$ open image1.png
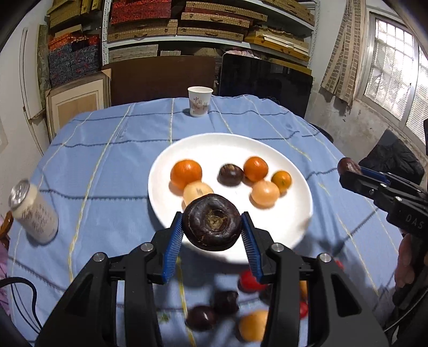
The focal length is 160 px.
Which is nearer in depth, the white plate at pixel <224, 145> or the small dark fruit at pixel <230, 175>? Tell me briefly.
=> Going with the small dark fruit.
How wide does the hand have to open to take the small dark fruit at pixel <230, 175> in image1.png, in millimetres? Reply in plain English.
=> The small dark fruit at pixel <230, 175> in image1.png: about 41 mm.
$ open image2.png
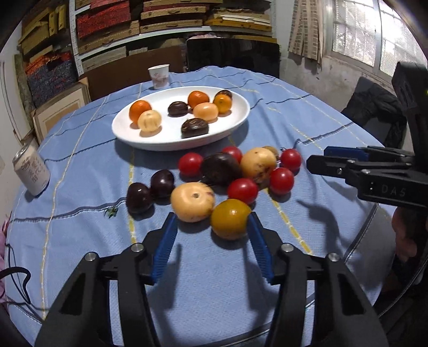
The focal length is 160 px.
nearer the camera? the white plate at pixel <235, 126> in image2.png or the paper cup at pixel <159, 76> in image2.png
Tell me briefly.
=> The white plate, it seems.
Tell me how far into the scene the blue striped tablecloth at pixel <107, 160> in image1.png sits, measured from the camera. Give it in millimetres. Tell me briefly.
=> 290 mm or so.
